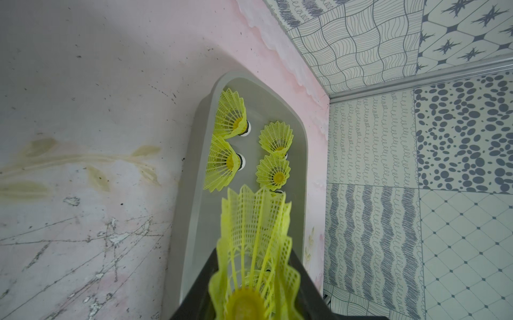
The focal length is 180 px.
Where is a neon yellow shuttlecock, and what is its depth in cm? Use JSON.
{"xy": [276, 136], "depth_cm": 34.6}
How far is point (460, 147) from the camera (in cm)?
52.5
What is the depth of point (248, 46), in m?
0.332
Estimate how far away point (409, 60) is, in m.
0.542
